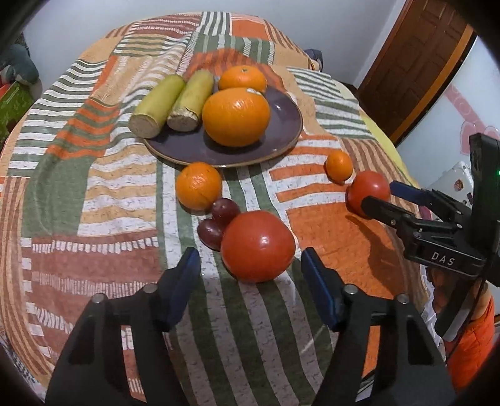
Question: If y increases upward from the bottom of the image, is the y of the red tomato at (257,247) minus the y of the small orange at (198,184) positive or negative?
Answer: Negative

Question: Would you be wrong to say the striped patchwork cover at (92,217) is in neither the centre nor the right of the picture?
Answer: No

